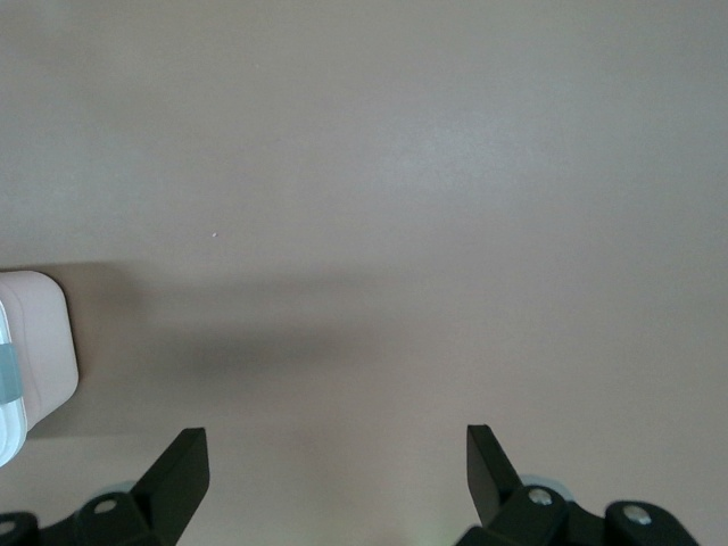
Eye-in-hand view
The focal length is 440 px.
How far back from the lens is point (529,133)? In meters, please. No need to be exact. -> Depth: 0.56 meters.
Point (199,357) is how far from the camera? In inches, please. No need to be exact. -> It's roughly 25 inches from the lens.
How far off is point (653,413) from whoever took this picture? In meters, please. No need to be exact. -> That's 0.61 meters.
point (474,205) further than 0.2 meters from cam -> Yes
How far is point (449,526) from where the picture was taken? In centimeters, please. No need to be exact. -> 65 centimeters from the camera.
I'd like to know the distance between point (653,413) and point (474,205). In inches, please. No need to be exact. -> Around 15 inches.
